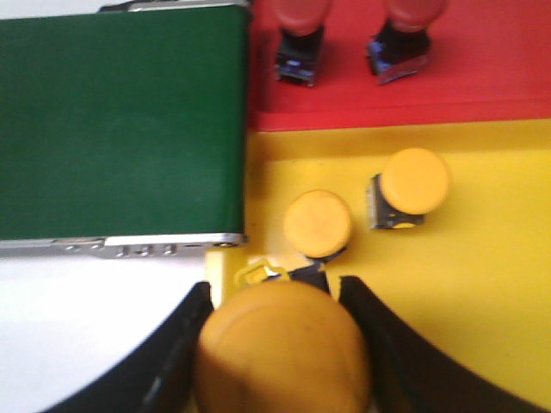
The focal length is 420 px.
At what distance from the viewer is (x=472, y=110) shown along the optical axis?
0.289 m

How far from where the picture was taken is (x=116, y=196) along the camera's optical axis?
25.1 cm

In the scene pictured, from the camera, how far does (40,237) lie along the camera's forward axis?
0.248 m

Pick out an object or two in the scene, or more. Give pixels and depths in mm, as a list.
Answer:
- flat yellow tray (465,249): 299 mm
- large-looking yellow round button (282,353): 81 mm
- flat red tray (482,73): 328 mm

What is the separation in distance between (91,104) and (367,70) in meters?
0.203

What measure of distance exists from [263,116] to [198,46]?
62mm

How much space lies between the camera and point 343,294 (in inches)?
4.08

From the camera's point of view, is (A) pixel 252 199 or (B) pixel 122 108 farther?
(A) pixel 252 199

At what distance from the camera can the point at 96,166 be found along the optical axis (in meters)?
0.257

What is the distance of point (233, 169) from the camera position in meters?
0.253

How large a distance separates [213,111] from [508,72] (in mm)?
231

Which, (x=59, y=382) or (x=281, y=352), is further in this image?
(x=59, y=382)

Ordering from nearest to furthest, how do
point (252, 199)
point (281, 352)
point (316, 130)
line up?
point (281, 352), point (316, 130), point (252, 199)

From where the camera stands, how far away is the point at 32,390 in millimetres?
295

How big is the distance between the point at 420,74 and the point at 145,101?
0.680ft

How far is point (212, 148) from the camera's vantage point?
25.5 cm

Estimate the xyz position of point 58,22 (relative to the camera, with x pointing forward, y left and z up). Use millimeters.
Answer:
(281, 140, 114)

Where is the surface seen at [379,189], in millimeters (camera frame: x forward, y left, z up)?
(271, -68, 4)
